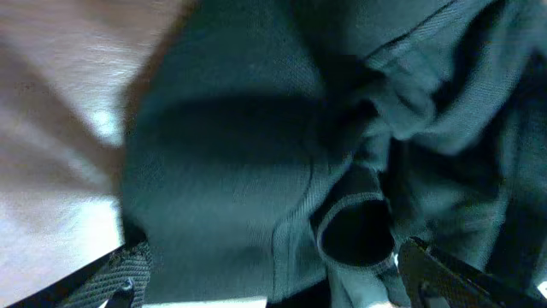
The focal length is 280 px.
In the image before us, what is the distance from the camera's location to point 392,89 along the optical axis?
0.109 m

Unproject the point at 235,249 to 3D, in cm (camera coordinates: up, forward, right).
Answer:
(-4.0, 11.6, -1.7)

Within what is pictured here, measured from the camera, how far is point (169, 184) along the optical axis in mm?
98

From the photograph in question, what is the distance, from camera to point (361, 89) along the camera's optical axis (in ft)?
0.349

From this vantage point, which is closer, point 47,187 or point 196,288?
point 47,187

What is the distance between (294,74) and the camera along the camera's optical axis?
0.098 meters

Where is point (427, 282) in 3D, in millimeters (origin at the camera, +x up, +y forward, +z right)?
(-37, 79, 44)

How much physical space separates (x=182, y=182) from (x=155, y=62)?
1.60 inches

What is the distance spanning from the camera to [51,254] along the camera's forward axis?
100 millimetres

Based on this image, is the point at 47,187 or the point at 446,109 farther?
the point at 446,109

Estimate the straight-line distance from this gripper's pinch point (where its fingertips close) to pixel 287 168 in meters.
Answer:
0.030

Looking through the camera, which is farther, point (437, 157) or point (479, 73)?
point (437, 157)

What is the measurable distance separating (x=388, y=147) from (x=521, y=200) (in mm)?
68

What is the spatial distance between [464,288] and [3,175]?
0.128 m

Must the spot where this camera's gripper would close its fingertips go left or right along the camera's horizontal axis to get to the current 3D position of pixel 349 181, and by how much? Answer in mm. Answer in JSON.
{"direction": "right", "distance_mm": 31}

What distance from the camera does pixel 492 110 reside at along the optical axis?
12.1 cm

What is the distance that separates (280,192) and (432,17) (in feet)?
0.280

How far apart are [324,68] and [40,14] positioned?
0.271 feet

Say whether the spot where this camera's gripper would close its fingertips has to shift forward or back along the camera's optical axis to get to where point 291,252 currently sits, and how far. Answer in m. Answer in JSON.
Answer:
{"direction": "forward", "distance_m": 0.030}

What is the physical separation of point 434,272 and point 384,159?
5.9 cm

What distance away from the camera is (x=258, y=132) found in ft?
0.332

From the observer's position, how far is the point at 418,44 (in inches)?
4.13

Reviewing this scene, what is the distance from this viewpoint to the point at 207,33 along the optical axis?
3.35 inches

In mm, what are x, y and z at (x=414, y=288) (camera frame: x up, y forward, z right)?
(-42, 86, 44)

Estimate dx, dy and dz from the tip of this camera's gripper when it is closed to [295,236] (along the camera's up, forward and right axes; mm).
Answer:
(-2, 26, 10)
